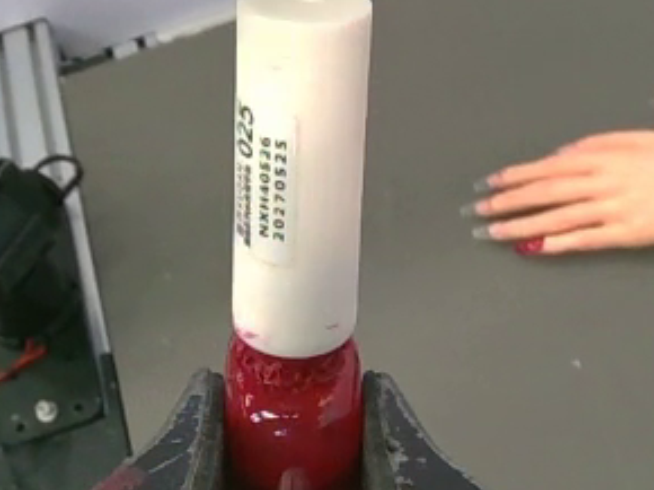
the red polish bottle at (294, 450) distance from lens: 0.11 m
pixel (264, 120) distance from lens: 0.10 m
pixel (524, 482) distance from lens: 0.52 m
